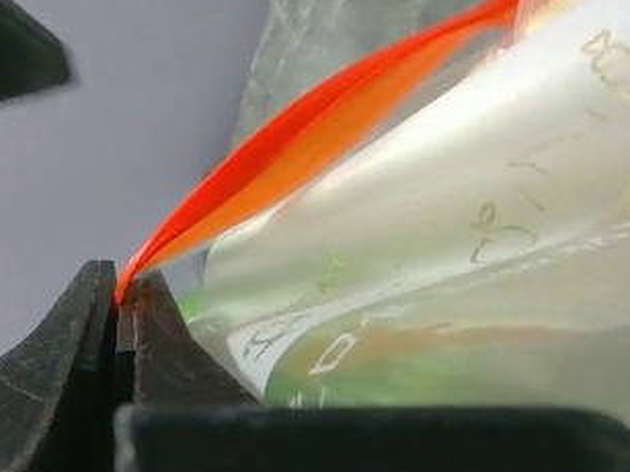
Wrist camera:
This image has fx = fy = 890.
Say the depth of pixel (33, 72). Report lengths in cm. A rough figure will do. around 25 cm
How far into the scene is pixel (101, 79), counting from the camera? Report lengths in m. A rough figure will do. around 0.70 m
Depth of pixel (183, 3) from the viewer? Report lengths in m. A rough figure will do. around 0.68 m
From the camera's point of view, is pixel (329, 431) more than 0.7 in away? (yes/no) yes
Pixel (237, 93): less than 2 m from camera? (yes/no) yes
